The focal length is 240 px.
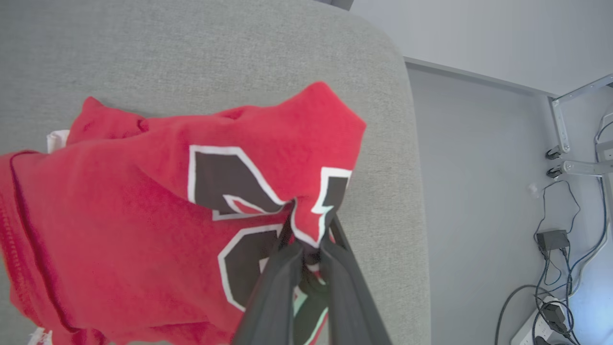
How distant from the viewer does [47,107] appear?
168mm

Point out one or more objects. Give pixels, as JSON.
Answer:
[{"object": "garment", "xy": [120, 206]}]

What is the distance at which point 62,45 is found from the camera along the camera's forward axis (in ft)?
0.57

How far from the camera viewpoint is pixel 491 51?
2.000 ft

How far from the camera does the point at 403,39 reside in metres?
0.56

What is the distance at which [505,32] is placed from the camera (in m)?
0.55

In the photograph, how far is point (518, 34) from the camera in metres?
0.56
